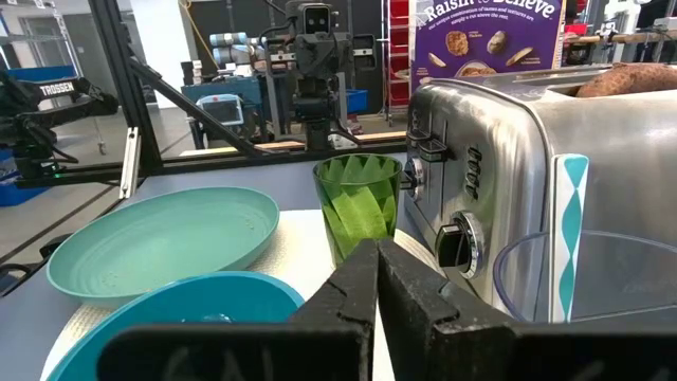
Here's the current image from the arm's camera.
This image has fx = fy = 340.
- Looking at this photo, what's the depth of the spot at <658, 36>, in meters? Leave out the unit.
= 2.75
- Range to the spot at <363, 108>, in meters? Leave out the unit.
= 4.54
- What is the depth value of the spot at <33, 55>, in meters? Leave out the unit.
= 3.76
- I need the actual distance from the spot at <148, 16> to the spot at <443, 124>, not the on-screen one. Answer in meters. Leave out the unit.
= 5.15
- When you look at this photo, can you tell me which of the two, the spot at <148, 16> or the spot at <71, 220>, is positioned farther away from the camera that took it?
= spot at <148, 16>
- what's the real distance the spot at <658, 36> to the spot at <71, 220>
Answer in meters. Leave out the unit.
= 4.99
